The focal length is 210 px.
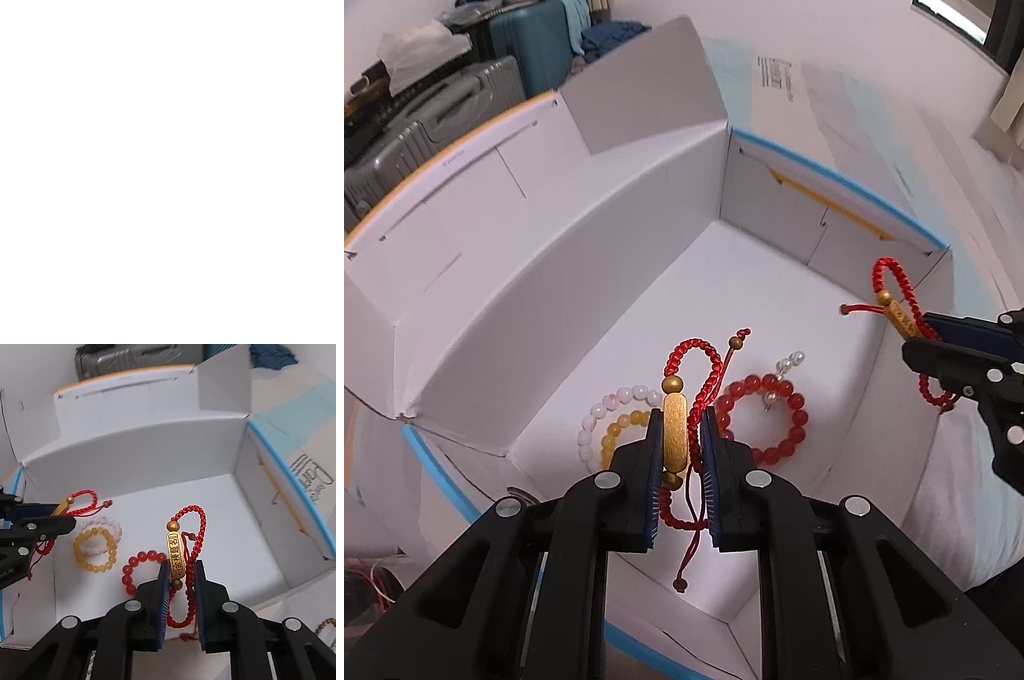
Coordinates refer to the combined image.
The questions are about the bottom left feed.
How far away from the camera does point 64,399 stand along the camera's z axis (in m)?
0.379

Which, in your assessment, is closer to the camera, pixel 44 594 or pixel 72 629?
pixel 72 629

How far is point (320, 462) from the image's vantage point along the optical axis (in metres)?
0.385

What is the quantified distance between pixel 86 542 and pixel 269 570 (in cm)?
27.0

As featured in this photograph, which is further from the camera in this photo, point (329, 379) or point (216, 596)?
point (329, 379)

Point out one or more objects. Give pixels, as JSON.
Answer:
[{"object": "pale pink bead bracelet", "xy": [111, 526]}, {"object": "yellow bead bracelet", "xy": [94, 549]}]

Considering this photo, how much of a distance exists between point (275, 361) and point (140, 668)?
1117 millimetres

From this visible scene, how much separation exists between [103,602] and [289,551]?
25.1 centimetres

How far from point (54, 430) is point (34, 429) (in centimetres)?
10.6

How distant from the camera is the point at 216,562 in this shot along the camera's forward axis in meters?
0.268

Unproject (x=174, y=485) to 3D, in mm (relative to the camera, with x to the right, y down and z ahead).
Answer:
(12, -44, 343)

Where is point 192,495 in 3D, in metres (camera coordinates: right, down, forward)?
(0.039, -0.027, 0.330)

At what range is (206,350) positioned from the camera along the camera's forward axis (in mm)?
623

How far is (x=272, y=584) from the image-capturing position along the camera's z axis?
243mm

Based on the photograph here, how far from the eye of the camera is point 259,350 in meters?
0.656

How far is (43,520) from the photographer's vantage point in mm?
138

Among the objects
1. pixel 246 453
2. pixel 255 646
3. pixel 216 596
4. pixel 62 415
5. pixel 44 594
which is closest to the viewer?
pixel 255 646

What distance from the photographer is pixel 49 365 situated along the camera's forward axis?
1.747 feet
